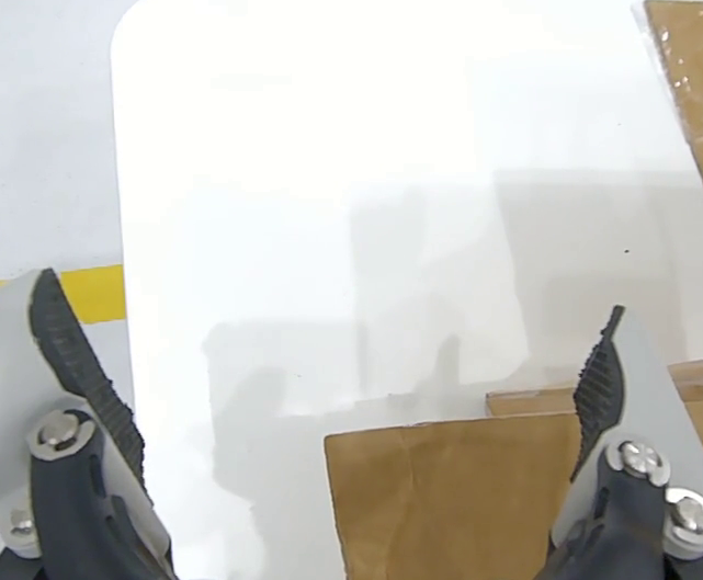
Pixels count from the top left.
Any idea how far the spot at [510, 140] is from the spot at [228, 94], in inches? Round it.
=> 7
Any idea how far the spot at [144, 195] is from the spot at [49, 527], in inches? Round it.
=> 9
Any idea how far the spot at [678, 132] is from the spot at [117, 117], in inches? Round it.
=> 14
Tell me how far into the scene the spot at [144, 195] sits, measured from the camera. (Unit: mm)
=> 266
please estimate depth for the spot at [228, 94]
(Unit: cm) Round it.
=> 29
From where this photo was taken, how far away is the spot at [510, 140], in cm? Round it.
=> 32
